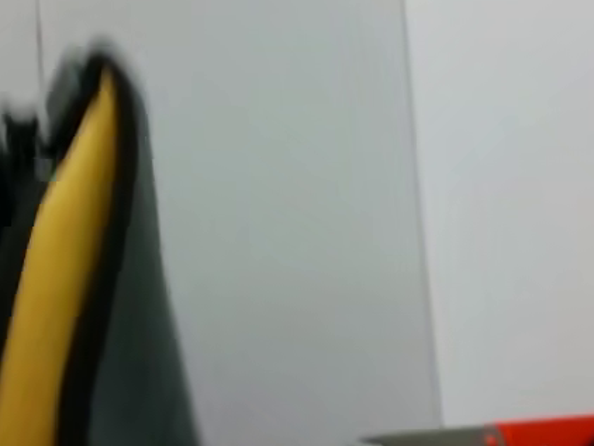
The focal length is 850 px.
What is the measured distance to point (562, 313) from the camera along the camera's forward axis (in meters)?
0.762

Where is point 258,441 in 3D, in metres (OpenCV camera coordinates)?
(-0.036, 0.203, 0.788)

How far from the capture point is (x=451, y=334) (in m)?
0.882

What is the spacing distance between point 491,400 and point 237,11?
1.504ft

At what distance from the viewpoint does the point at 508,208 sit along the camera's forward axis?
2.704 ft

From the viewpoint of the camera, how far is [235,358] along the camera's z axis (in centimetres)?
79.4

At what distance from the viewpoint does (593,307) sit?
0.732m

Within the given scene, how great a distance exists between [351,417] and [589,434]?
334 mm

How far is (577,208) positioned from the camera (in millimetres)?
754

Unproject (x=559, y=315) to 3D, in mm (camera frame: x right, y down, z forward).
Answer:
(229, 82, 765)

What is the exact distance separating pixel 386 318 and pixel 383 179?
0.490 ft

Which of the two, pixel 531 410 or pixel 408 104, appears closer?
pixel 531 410

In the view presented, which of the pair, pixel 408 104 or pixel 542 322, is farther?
pixel 408 104

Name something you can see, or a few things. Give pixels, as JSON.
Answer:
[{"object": "towel", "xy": [69, 335]}]

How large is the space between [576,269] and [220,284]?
0.316m

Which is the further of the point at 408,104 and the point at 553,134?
the point at 408,104

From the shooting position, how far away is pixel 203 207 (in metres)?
0.809

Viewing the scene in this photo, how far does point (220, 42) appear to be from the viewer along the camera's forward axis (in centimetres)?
85.2
